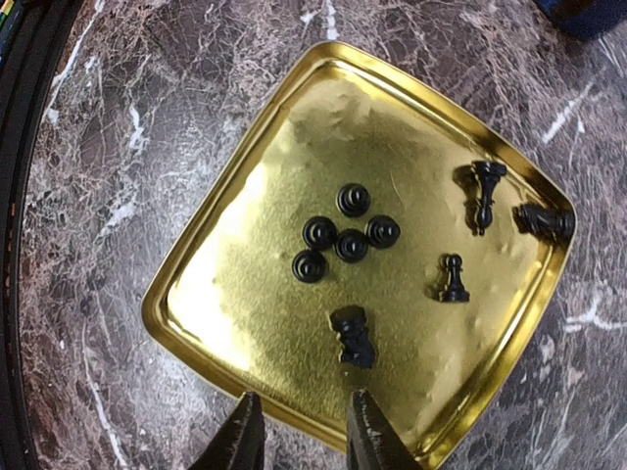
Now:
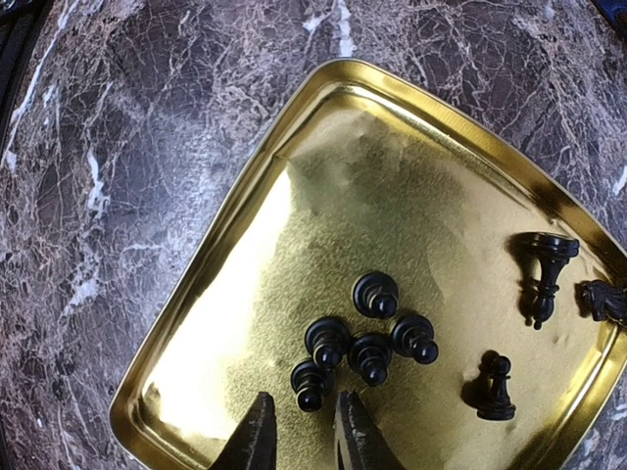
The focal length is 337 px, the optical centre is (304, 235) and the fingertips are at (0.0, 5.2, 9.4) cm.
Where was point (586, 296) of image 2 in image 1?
[521, 214]
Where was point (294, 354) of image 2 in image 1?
[294, 248]
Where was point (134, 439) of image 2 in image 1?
[161, 334]
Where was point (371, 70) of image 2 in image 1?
[350, 49]
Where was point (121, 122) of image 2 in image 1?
[160, 84]
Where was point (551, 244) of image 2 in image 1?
[484, 166]
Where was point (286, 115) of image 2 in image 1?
[288, 79]
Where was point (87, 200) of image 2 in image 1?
[129, 141]
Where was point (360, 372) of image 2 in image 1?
[343, 259]
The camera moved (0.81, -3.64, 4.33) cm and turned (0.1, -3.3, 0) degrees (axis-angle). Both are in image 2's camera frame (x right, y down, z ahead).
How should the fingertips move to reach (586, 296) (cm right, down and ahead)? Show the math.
In image 1: (521, 214)
Lens distortion: too large to triangulate
Estimated depth ~ 10.4 cm
Right of the camera ~ 11.7 cm
Down from the camera ~ 2.5 cm
Offset = (right, down, depth) - fingertips = (11.7, 2.5, 10.4) - (0.0, 5.2, 9.4) = (11.7, -2.7, 1.0) cm
Is that point where the fingertips would close? no
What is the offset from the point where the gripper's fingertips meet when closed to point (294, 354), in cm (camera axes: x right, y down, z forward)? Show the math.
In image 1: (294, 248)
Lens distortion: small
Without the rotation = (294, 248) rotated by (-0.1, 3.3, 0) degrees = (313, 249)
Disparity in y = 249 - 354 = -105 px
Pixels from centre = 249 - 235 = 14 px
Depth = (focal length * move down - pixels from centre * move ahead) / disparity = (337 * (-3.64) - 14 * 4.33) / (-105) = (-1226.68 - 60.62) / (-105) = -1287.3 / (-105) = 12.3 cm
Right of the camera ~ -0.4 cm
Down from the camera ~ 4.6 cm
Offset = (right, down, depth) - fingertips = (-0.4, 4.6, 12.3) - (0.0, 5.2, 9.4) = (-0.4, -0.6, 2.9) cm
Is that point where the fingertips would close? no
